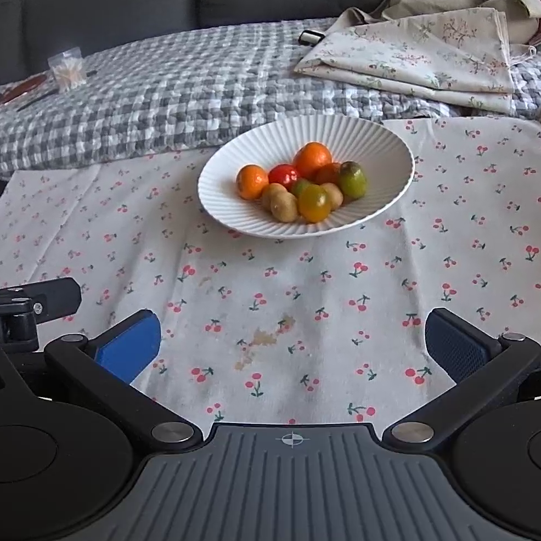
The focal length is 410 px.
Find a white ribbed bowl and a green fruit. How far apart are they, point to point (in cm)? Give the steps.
White ribbed bowl: pixel (364, 142), depth ≈ 44.6 cm
Green fruit: pixel (352, 180), depth ≈ 37.1 cm
Offset across the image ≈ 5.4 cm
Depth offset = 44.6 - 37.1 = 7.5 cm
Distance = sqrt(offset across the image^2 + depth offset^2) = sqrt(5.4^2 + 7.5^2) = 9.2 cm
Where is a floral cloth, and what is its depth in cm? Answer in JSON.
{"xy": [303, 331], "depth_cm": 30.0}
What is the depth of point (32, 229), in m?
0.464
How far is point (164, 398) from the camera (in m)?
0.266
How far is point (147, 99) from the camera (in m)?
0.571
